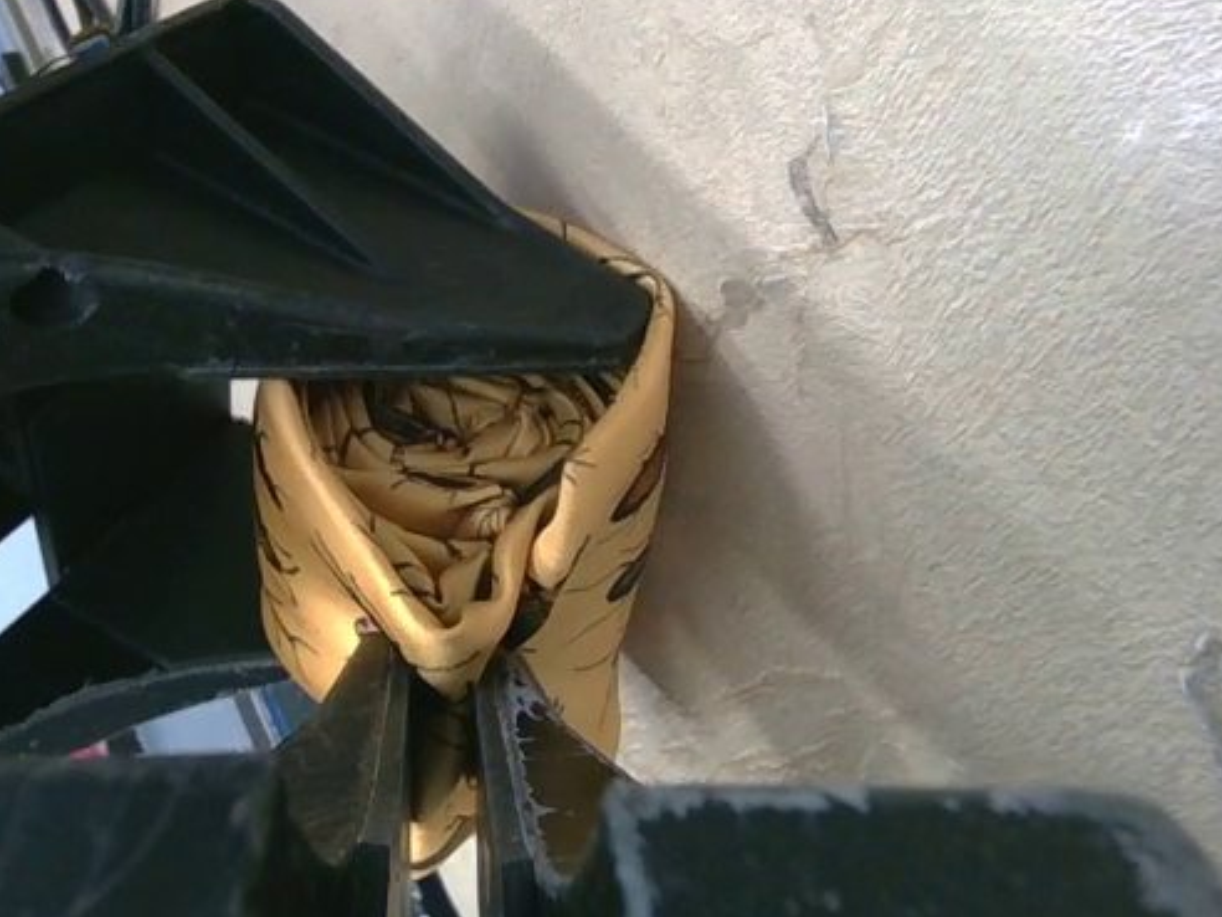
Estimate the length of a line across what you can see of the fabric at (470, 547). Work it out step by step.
Actual size: about 6.4 cm
Endpoints: (283, 665), (664, 426)
Size in the image = sqrt((664 - 283)^2 + (665 - 426)^2) = 450 px
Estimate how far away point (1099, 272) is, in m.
0.100
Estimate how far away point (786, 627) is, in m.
0.152
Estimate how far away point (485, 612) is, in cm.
12.1
